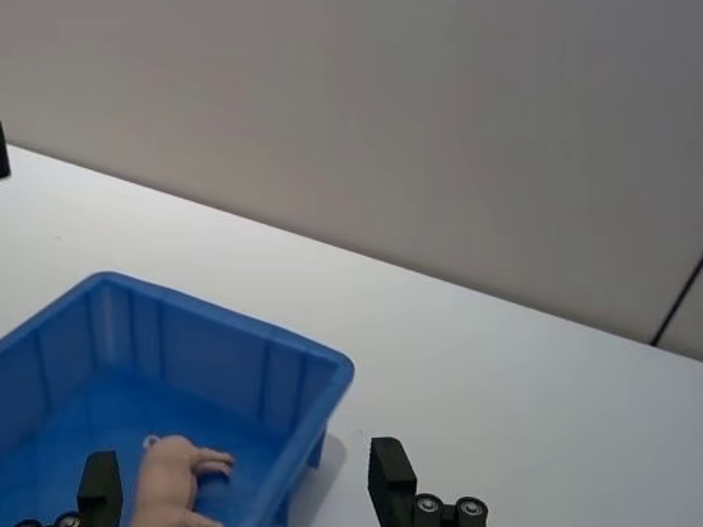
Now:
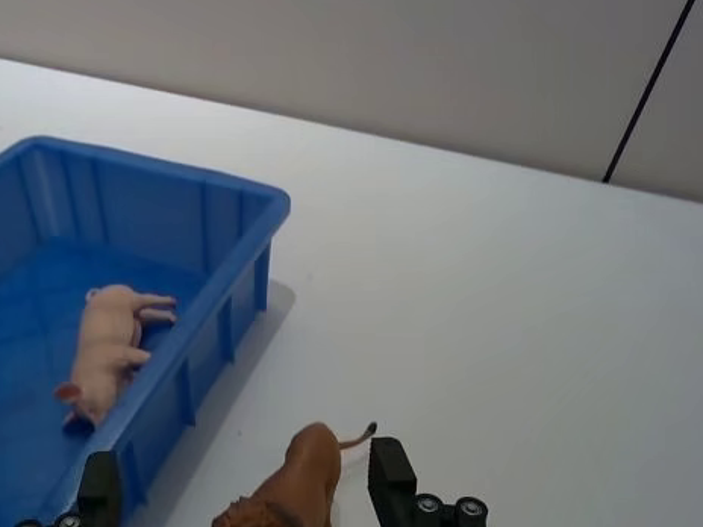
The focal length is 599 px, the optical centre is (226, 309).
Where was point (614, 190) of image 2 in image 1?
[662, 355]
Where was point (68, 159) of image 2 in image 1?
[135, 297]
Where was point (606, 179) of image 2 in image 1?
[655, 342]
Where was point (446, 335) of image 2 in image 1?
[500, 511]
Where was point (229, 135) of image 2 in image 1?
[281, 262]
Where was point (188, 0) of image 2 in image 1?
[251, 131]
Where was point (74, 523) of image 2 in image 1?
on the gripper
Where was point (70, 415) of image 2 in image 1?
out of view
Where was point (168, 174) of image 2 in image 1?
[234, 327]
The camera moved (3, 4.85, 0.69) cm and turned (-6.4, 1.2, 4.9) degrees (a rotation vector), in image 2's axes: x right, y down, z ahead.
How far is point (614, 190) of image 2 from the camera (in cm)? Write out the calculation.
Same point in image 1: (662, 355)
Lens distortion: small
Without the rotation = (662, 355) rotated by (6.4, -1.2, -4.9) degrees = (643, 252)
Shift in y = 252 - 190 = 62 px
Pixels from centre = 252 - 309 = -57 px
Depth = (focal length * move down - pixels from centre * move ahead) / shift = (599 * 4.85 - (-57) * 0.69) / 62 = (2905.15 - (-39.33)) / 62 = 2944.48 / 62 = 47.5 cm
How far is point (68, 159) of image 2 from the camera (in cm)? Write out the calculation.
Same point in image 1: (135, 297)
Lens distortion: small
Without the rotation = (135, 297) rotated by (6.4, -1.2, -4.9) degrees = (118, 238)
Shift in y = 238 - 159 = 79 px
Pixels from centre = 238 - 309 = -71 px
Depth = (focal length * move down - pixels from centre * move ahead) / shift = (599 * 4.85 - (-71) * 0.69) / 79 = (2905.15 - (-48.99)) / 79 = 2954.14 / 79 = 37.4 cm
